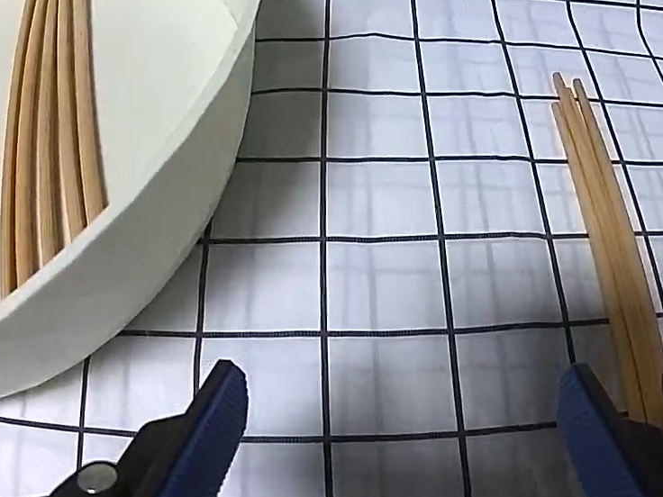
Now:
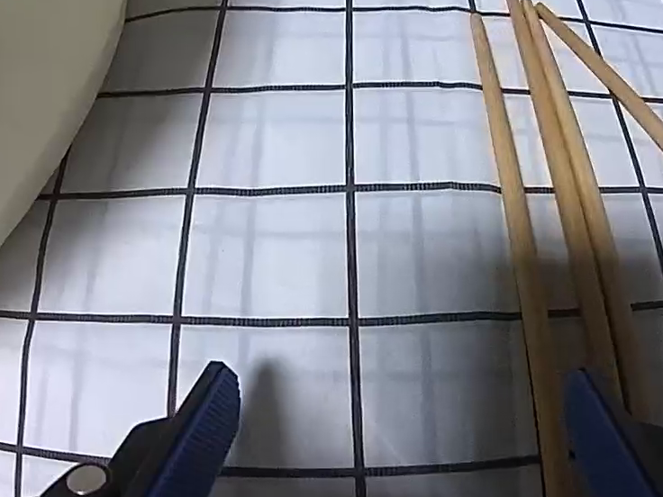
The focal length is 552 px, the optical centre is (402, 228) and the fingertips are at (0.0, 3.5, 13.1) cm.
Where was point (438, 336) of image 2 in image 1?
[509, 339]
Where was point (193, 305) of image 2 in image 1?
[335, 323]
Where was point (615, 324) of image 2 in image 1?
[631, 335]
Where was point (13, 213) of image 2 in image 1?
[184, 255]
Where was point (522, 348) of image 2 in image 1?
[568, 351]
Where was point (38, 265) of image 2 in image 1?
[200, 295]
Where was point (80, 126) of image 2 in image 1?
[225, 185]
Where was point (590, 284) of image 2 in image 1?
[613, 305]
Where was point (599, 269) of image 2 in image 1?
[619, 295]
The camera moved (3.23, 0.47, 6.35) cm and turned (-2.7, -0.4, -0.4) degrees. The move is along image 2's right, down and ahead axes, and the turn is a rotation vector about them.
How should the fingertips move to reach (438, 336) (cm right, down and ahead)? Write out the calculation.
Same point in image 1: (509, 339)
Lens distortion: small
Corrected for the turn = (509, 339) rotated by (2.7, 0.4, 0.4) degrees = (511, 313)
Disparity in x = 511 − 438 = 73 px
Pixels from centre = 511 − 402 = 109 px
Depth = (focal length × move right − pixels from centre × move ahead) ÷ disparity = (552 × 3.23 − 109 × 6.35) ÷ 73 = (1782.96 − 692.15) ÷ 73 = 1090.81 ÷ 73 = 14.9 cm
Right of the camera = (x − centre x) × depth ÷ focal length = (438 − 402) × 14.9 ÷ 552 = 1.0 cm
Down from the camera = (y − centre y) × depth ÷ focal length = (336 − 228) × 14.9 ÷ 552 = 2.9 cm
From the fingertips = (right, down, depth) − fingertips = (1.0, 2.9, 14.9) − (0.0, 3.5, 13.1) = (1.0, -0.6, 1.8) cm
Would the fingertips close on that exact spot? no
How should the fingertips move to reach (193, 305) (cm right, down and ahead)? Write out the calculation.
Same point in image 1: (335, 323)
Lens distortion: small
Corrected for the turn = (335, 323) rotated by (2.7, 0.4, 0.4) degrees = (339, 296)
Disparity in x = 339 − 193 = 146 px
Pixels from centre = 339 − 402 = -63 px
Depth = (focal length × move right − pixels from centre × move ahead) ÷ disparity = (552 × 3.23 − (-63) × 6.35) ÷ 146 = (1782.96 − (-400.05)) ÷ 146 = 2183.01 ÷ 146 = 15.0 cm
Right of the camera ≈ -6.0 cm
Down from the camera ≈ 2.2 cm
From the fingertips = (right, down, depth) − fingertips = (-6.0, 2.2, 15.0) − (0.0, 3.5, 13.1) = (-6.0, -1.3, 1.9) cm
Would the fingertips close on that exact spot? no
